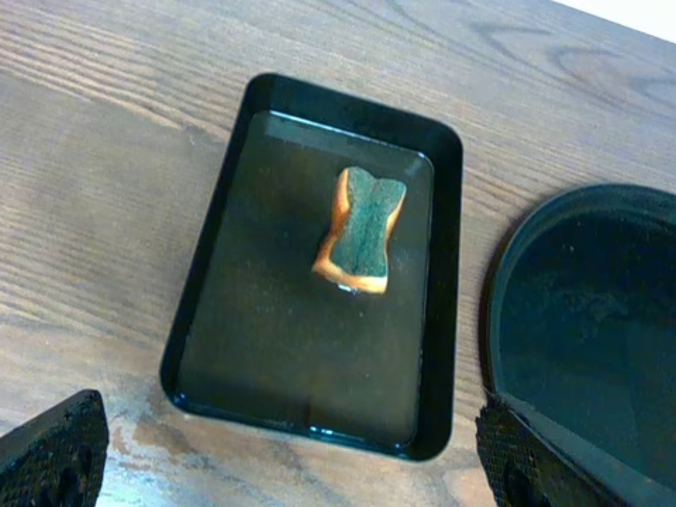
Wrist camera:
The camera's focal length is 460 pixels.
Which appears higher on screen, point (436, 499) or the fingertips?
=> The fingertips are higher in the picture.
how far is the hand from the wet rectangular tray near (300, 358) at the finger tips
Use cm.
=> That's about 23.4 cm.
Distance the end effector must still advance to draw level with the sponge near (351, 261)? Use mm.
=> Approx. 225 mm.
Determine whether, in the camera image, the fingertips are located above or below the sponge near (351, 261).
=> The fingertips appear below the sponge near (351, 261) in the camera image.
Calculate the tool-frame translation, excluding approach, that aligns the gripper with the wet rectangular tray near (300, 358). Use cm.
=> Go 0.5 cm to the right and 13.8 cm down.
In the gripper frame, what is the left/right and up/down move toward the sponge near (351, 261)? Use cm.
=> The sideways and vertical offset from the gripper's axis to the sponge near (351, 261) is 4.1 cm to the right and 7.8 cm down.
